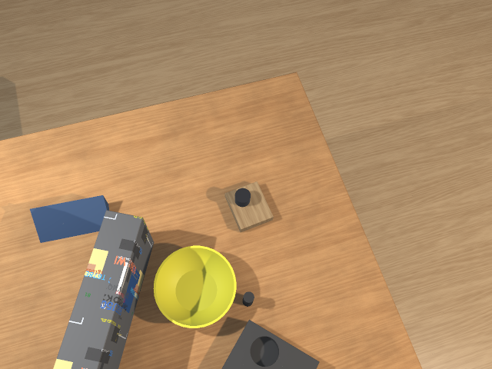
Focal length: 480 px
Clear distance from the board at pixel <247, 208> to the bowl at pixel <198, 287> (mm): 55mm
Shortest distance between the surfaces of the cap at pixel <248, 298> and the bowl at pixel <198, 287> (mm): 12mm
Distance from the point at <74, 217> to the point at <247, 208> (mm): 252mm
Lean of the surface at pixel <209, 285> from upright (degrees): 90 degrees
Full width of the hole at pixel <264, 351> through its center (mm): 38mm
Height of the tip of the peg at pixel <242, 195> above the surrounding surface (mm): 18mm
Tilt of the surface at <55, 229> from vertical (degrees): 47 degrees
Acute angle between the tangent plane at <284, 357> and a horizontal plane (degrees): 0 degrees
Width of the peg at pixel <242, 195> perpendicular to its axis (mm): 23mm
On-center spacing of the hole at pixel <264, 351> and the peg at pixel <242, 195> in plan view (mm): 218mm
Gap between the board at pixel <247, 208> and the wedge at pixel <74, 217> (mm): 174mm
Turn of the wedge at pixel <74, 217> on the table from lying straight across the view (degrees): 13 degrees
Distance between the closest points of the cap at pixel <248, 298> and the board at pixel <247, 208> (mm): 94mm
